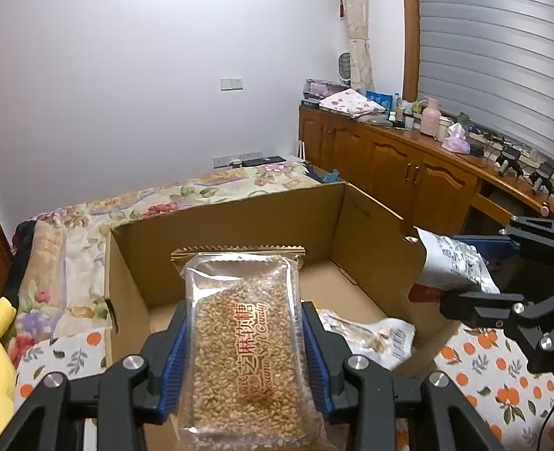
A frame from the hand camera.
[request] Tell me which of the wooden cabinet seen at [400, 161] and the sesame candy packet seen at [247, 357] sits nearer to the lens. Answer in JSON.
[reply] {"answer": "sesame candy packet"}
[request] Estimate the camera's range to point [442, 146]. Use meters. Round it. Answer in JSON.
[reply] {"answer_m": 1.3}
[request] Depth of the pink flask seen at [430, 115] from the viewer (meters)? Round it. Answer in JSON.
[reply] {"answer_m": 1.4}
[request] How far away from the viewer does point [123, 33] sit (meters)? Round it. Answer in JSON.
[reply] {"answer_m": 1.3}
[request] For this image, determine the depth of point [424, 203]. Use meters. Round it. Answer in JSON.
[reply] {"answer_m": 1.4}
[request] How far off is point [101, 110] from whoever took this picture (meters)? Round it. Answer in JSON.
[reply] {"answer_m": 1.4}
[request] Which one is more distant from the lens: point [86, 279] or point [44, 90]? Answer in JSON.
[reply] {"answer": "point [44, 90]"}
[request] Give me the range from the camera to point [443, 51]. Use meters. Round it. Answer in JSON.
[reply] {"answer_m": 1.3}
